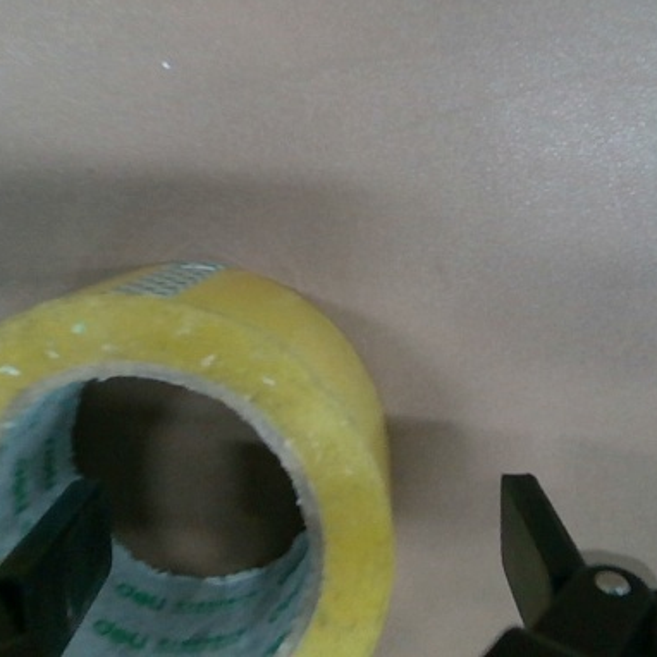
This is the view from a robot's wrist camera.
What lateral and vertical jog brings the TCP onto the line toward the tape @ 217,331?
[A] 1 inch to the left; 2 inches down [B] 1 inch to the left; 2 inches up
Answer: B
